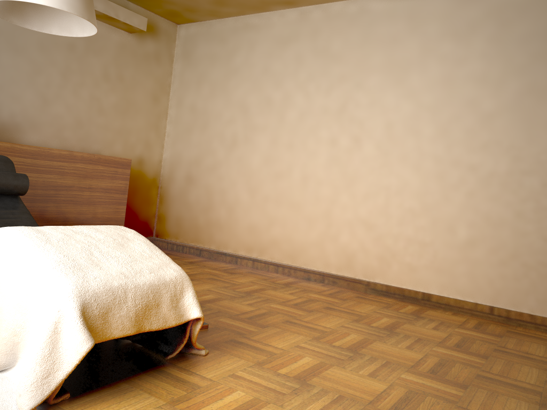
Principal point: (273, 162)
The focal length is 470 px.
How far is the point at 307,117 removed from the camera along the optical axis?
14.0ft

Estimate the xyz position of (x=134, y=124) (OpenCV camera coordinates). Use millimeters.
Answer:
(-1431, -391, 4869)

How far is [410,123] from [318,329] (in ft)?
6.09

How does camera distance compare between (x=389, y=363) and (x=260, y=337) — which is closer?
(x=389, y=363)

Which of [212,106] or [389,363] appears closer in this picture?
[389,363]

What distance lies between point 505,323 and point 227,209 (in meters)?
2.57

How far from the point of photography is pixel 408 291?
361 cm

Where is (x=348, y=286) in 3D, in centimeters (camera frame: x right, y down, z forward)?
(62, 102, 388)

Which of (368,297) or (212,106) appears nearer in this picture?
(368,297)

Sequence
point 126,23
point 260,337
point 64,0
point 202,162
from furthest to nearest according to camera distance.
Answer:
point 202,162
point 126,23
point 260,337
point 64,0

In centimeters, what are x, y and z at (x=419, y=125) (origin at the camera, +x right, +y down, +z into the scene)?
(114, -29, 370)

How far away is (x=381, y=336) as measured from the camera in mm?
2634

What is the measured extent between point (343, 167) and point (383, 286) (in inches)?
40.3

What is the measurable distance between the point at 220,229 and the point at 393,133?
1.95 meters

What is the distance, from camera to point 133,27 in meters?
4.55

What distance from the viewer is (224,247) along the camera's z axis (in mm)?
4630

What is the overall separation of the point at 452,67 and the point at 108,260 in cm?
290

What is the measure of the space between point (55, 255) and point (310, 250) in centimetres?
269

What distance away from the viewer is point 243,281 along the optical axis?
149 inches

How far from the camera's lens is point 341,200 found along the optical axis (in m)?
4.00

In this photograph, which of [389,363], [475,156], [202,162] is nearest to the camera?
[389,363]

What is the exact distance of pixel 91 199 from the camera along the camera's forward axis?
13.1 feet

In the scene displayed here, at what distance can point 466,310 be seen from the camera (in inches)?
133
